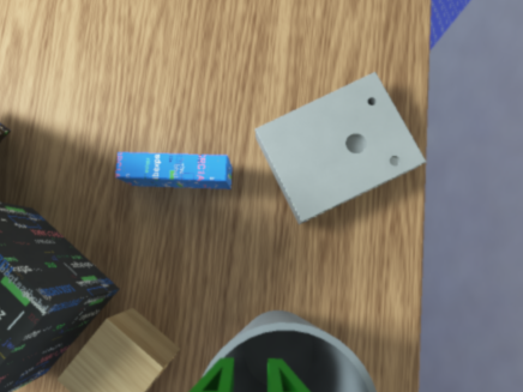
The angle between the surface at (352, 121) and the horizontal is 0 deg.
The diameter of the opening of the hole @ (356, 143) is 14 mm.
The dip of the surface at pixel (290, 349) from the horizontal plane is 0 deg.
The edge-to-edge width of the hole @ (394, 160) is 7 mm.
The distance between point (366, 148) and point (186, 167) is 122 mm.
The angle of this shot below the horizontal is 81 deg.
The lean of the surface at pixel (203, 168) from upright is 90 deg.
